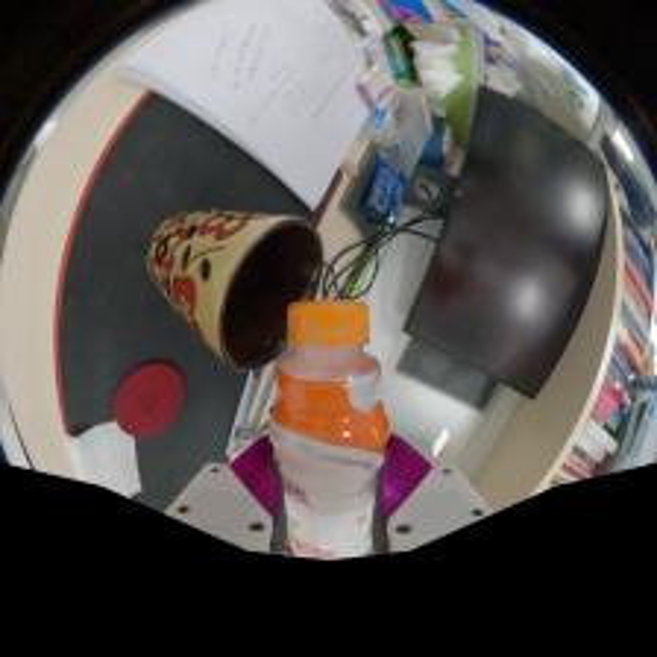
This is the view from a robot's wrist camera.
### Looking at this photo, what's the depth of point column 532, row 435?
12.4 in

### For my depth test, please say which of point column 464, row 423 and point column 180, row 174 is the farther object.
point column 464, row 423

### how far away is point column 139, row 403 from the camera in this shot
6.9 in

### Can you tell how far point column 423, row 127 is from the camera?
12.9 in

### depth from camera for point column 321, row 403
3.8 in

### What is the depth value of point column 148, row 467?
8.0 in

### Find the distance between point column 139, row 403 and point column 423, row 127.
22.3 in

